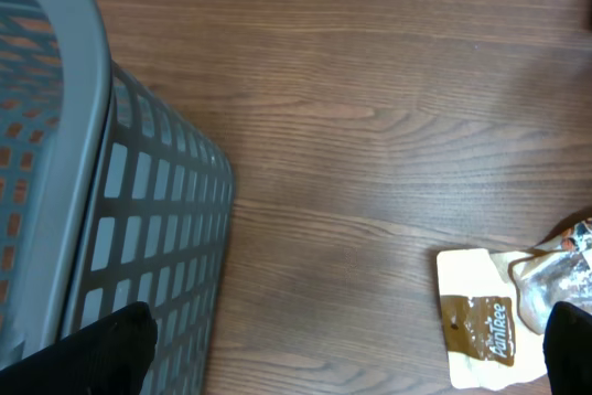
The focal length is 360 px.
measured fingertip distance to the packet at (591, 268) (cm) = 34.2
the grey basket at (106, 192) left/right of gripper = left
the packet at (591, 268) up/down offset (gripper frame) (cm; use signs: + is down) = 13.4
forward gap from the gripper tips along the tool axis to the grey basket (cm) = 7.9
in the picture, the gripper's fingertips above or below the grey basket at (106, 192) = below
